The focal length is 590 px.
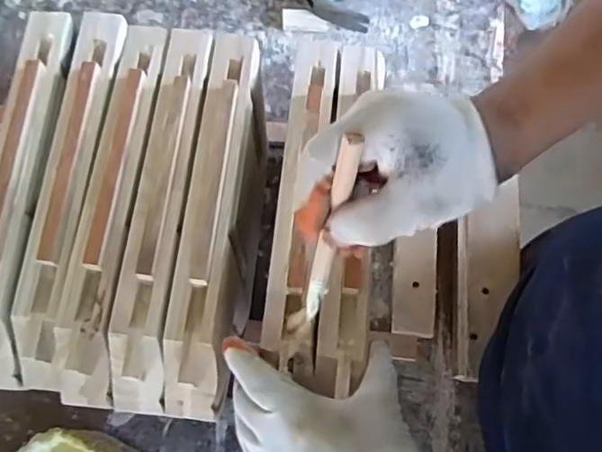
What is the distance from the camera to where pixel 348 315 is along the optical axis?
16.69 inches

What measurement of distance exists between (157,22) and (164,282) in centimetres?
44.5

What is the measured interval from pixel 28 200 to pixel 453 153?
334 millimetres

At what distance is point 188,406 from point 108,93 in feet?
0.867

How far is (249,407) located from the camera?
38.3 cm

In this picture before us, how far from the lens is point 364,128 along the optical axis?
30.8 centimetres

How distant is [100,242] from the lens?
1.433ft

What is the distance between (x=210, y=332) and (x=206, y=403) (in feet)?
0.199

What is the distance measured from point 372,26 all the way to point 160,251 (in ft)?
1.515

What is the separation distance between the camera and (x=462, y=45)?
740mm

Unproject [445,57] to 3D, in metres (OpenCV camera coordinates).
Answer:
(0.182, -0.212, 0.735)

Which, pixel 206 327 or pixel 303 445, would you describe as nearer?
pixel 303 445

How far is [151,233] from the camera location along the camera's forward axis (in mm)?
433

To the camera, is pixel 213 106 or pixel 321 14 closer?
pixel 213 106

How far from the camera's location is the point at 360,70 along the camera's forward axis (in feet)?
1.646

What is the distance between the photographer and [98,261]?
431mm

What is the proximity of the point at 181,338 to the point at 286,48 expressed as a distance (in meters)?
0.451

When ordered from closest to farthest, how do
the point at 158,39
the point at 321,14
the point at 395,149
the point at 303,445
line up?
the point at 395,149 → the point at 303,445 → the point at 158,39 → the point at 321,14

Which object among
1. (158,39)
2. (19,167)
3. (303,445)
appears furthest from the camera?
(158,39)

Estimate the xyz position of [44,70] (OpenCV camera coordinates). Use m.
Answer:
(-0.218, -0.132, 0.497)

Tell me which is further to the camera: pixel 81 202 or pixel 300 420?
pixel 81 202

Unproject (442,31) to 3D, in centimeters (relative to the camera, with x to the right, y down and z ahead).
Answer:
(18.0, -24.9, 74.8)

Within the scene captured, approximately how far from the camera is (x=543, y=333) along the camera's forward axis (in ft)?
1.135
